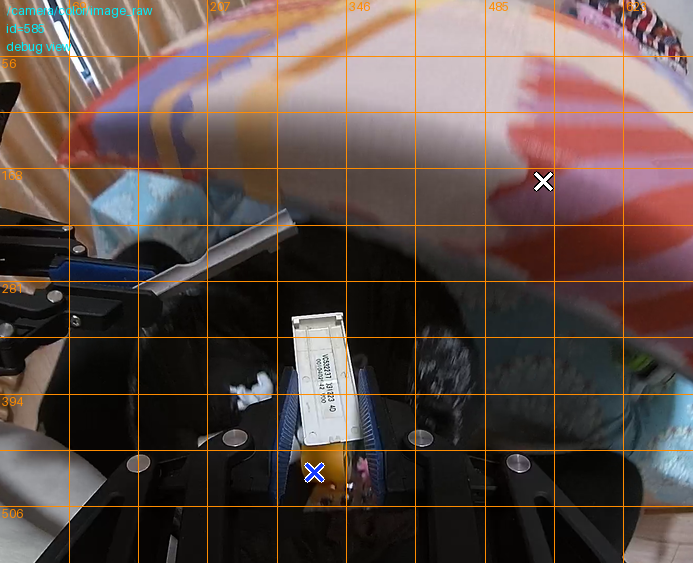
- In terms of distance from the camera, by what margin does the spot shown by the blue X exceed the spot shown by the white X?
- Behind the spot shown by the white X, at a greater camera distance, sits the spot shown by the blue X, by 16.2 centimetres.
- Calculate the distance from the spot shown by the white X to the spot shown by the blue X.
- The direct distance between the spot shown by the white X and the spot shown by the blue X works out to 28.2 centimetres.
